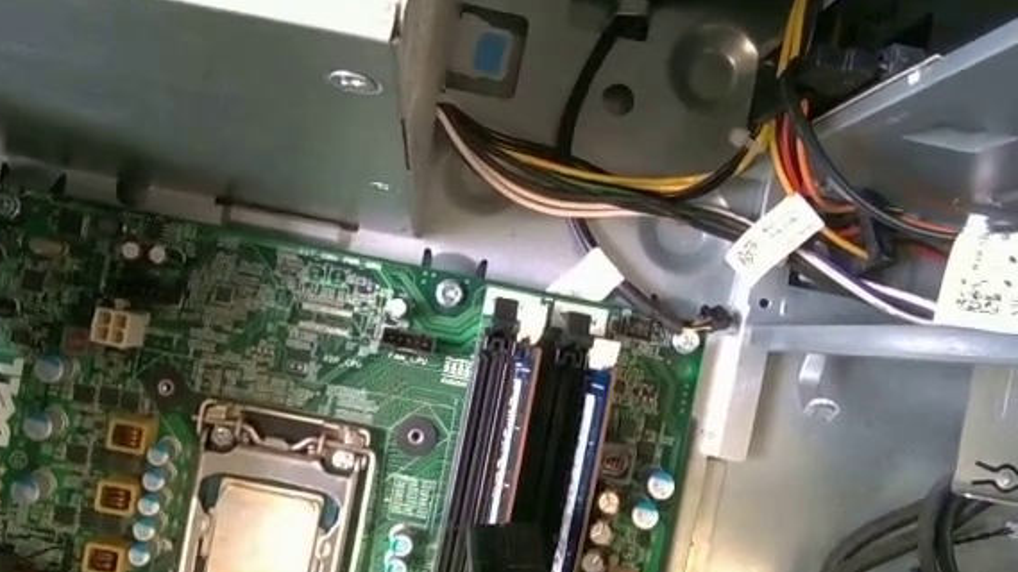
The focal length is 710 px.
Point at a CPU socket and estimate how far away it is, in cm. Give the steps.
Location: (285, 479)
Endpoints: (189, 512), (359, 537)
Size in the image = sqrt((359 - 189)^2 + (537 - 512)^2) = 172 px
Physical size ≈ 5.0 cm
Depth = focal length * physical size / size in the image = 710 * 5.0 / 172 = 20.6 cm
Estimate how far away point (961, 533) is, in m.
0.23
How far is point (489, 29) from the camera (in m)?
0.22
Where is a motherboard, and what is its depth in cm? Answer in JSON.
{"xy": [165, 433], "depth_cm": 20.6}
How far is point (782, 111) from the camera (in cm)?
17.6
